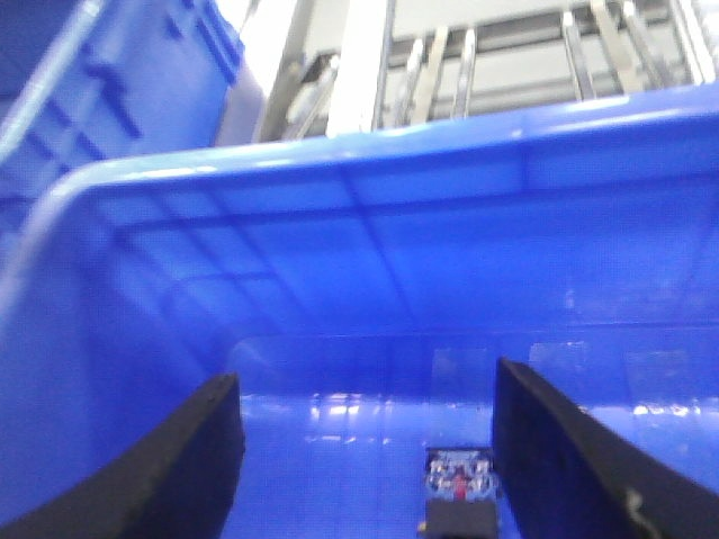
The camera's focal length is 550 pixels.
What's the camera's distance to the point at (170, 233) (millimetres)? 278 millimetres
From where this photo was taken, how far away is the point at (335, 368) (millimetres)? 348 millimetres
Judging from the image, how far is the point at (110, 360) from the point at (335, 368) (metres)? 0.13 metres
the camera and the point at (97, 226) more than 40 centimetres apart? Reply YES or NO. NO
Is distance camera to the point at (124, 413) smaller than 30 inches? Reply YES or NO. YES
